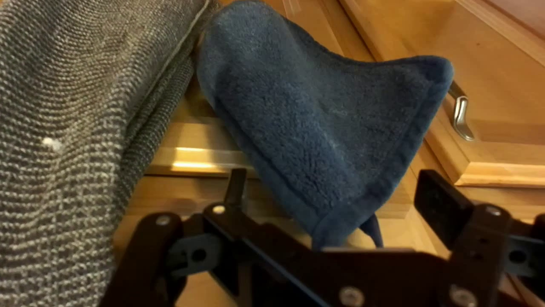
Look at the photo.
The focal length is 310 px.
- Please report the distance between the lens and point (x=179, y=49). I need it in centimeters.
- 24.3 centimeters
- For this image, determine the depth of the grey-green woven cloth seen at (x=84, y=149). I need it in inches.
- 5.1 inches
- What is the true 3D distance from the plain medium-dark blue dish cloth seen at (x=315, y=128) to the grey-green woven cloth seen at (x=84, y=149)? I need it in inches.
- 4.7 inches
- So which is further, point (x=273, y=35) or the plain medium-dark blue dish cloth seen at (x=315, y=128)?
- point (x=273, y=35)
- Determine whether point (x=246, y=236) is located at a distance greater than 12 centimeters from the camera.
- no
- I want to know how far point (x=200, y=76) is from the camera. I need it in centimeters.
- 25.3 centimeters
